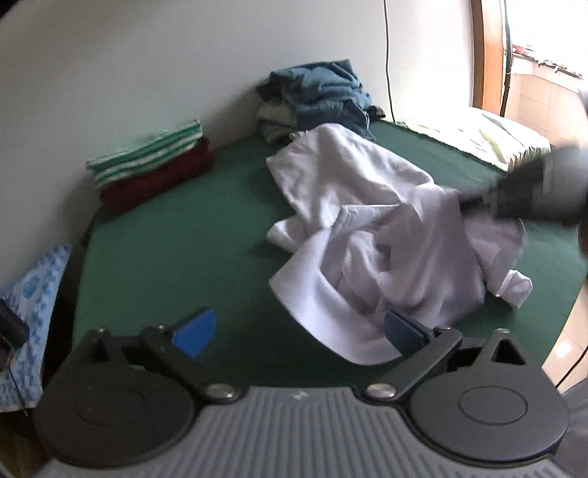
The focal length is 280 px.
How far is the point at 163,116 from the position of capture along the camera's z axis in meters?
0.57

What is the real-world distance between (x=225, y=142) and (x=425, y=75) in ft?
2.73

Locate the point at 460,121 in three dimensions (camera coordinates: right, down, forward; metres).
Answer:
(0.654, -0.527, 0.942)

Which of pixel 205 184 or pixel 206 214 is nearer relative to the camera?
pixel 206 214

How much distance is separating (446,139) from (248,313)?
89.1 cm

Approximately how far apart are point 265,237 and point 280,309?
0.12 m

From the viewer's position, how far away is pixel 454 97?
40.32 inches

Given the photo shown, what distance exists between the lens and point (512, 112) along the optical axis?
1506 millimetres

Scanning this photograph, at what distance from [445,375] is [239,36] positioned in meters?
0.77

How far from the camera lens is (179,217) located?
0.45 m

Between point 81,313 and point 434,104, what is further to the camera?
point 434,104

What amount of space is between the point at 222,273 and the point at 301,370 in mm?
163

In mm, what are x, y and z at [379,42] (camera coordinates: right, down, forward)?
(249, -686, 716)

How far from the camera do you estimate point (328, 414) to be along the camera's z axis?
0.05 m

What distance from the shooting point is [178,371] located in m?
0.07

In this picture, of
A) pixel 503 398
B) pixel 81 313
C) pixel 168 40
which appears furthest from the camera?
pixel 168 40

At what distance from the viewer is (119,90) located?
47.0cm

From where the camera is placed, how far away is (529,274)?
0.812ft

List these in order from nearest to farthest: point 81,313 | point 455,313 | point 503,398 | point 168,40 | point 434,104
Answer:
point 503,398
point 455,313
point 81,313
point 168,40
point 434,104

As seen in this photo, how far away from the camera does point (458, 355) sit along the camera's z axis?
82 millimetres

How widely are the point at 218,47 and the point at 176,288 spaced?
59.2 centimetres

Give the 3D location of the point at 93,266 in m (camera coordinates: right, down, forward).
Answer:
(-0.387, 0.036, 0.396)
